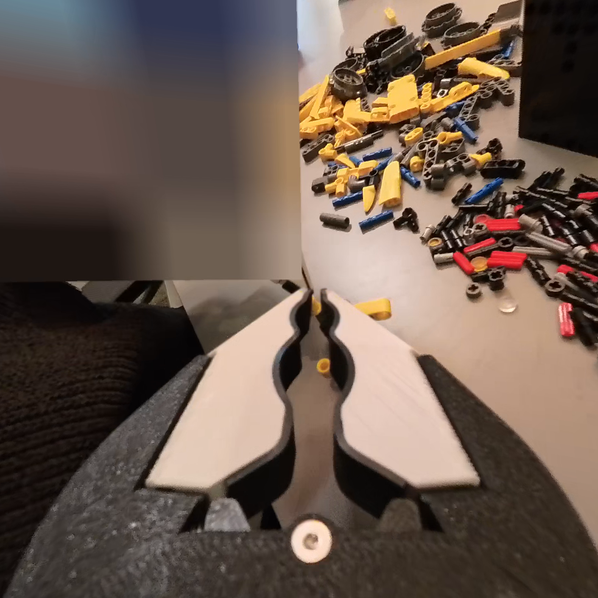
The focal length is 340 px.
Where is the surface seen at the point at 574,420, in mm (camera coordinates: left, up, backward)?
(-105, -46, -119)

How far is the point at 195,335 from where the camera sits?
263 millimetres

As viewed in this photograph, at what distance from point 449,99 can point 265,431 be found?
0.981 ft

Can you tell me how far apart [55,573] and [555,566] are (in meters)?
0.08

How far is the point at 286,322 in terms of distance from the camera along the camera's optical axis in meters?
0.11

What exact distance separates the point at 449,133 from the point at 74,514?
276mm

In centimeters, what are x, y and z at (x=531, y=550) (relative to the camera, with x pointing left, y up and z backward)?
(-3.7, -4.0, -4.9)

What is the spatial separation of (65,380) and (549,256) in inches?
9.29

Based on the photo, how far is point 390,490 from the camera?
0.207 feet

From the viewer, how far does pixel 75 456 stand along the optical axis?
140mm

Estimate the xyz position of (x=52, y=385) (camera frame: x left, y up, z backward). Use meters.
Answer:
(0.108, -0.039, -0.156)

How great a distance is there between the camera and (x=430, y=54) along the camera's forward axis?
1.079ft

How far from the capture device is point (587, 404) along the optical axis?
0.12 meters

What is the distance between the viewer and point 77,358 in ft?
0.58

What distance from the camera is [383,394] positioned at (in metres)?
0.08

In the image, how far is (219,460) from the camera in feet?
0.22

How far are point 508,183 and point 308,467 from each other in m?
0.20
